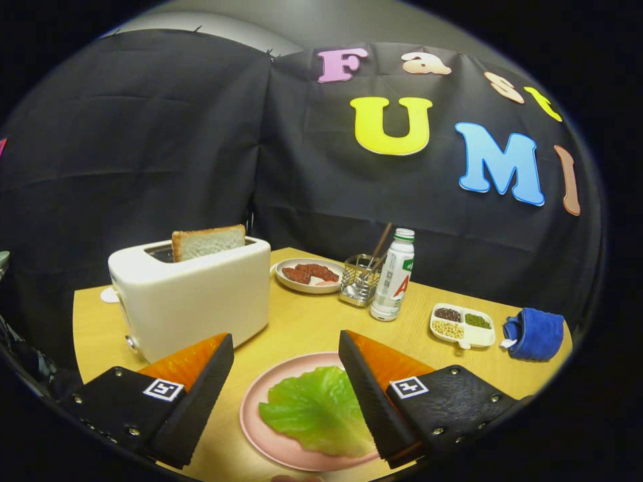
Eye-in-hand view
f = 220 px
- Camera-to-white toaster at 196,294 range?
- ~18.9 centimeters.
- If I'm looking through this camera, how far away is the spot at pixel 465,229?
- ~60.4 centimeters.
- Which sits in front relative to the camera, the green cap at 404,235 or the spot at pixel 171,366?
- The spot at pixel 171,366.
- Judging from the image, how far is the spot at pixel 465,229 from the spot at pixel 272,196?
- ~78.1 centimeters.
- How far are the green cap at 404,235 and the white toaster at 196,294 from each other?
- ~34.7 centimeters.
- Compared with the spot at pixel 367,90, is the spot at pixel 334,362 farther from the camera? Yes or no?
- No.
